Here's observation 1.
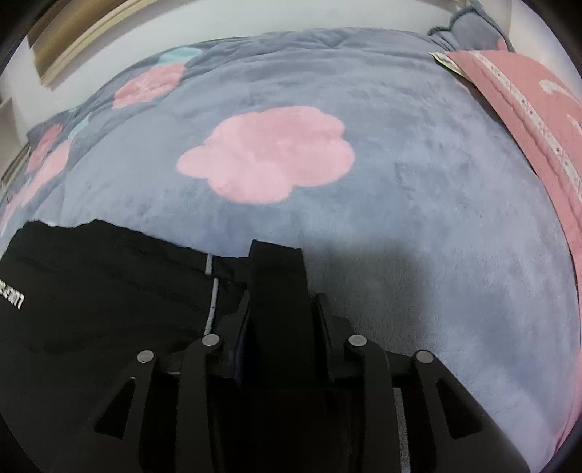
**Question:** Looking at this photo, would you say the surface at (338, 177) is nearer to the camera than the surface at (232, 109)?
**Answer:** yes

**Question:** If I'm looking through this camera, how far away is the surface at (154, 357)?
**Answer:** roughly 0.066 m

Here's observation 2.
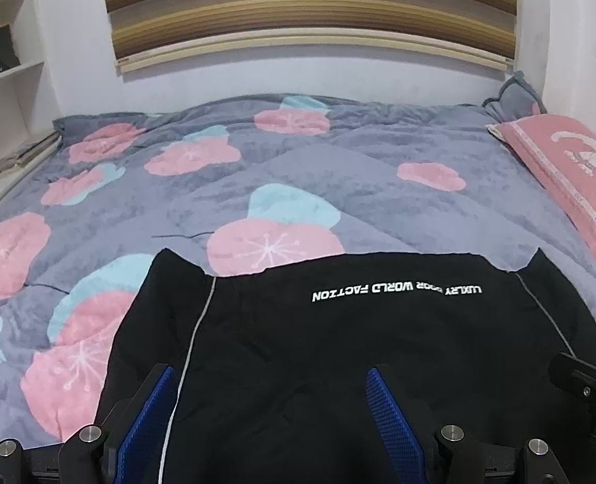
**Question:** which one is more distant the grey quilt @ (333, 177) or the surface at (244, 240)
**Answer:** the grey quilt @ (333, 177)

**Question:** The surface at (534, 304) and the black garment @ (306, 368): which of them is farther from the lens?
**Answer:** the surface at (534, 304)

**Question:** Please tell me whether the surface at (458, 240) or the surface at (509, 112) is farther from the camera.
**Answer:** the surface at (509, 112)

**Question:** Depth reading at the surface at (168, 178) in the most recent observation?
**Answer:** roughly 0.647 m

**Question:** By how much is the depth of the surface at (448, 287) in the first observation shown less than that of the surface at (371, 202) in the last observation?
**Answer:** 0.450 m

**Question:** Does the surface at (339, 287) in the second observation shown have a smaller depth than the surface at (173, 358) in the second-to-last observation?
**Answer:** no

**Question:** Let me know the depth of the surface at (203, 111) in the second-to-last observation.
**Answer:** roughly 0.270 m

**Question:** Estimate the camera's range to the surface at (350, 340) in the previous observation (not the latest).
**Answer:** roughly 0.079 m

